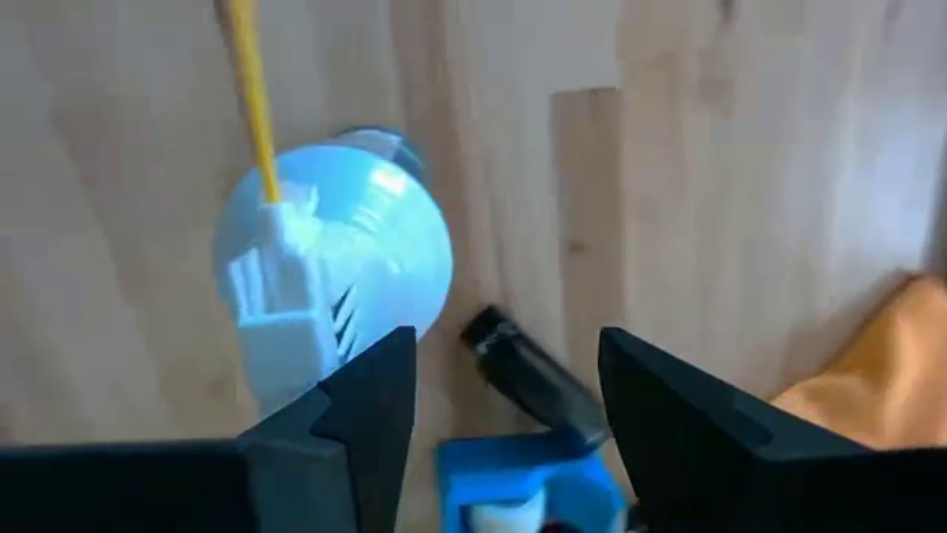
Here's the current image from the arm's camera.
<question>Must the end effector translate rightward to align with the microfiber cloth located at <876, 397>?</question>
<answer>Yes</answer>
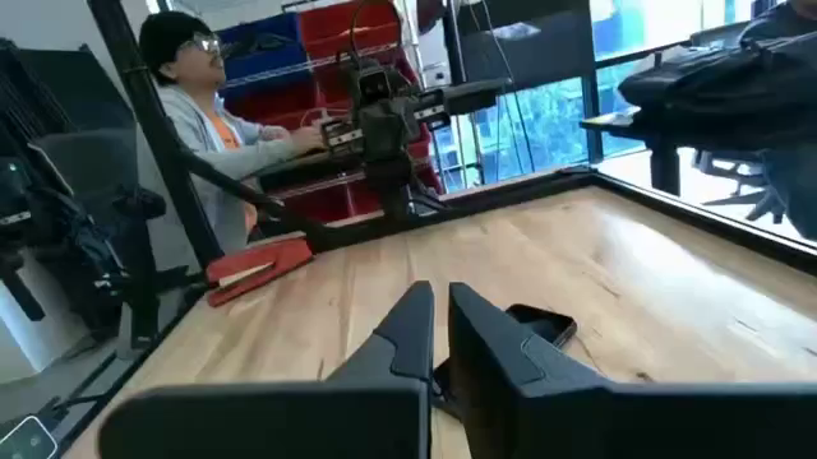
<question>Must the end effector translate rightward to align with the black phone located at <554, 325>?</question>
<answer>Yes</answer>
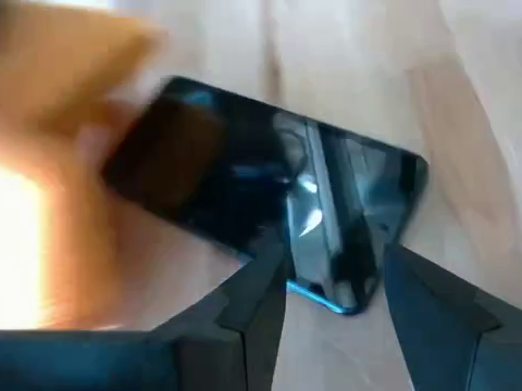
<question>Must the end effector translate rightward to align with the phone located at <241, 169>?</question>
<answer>No</answer>
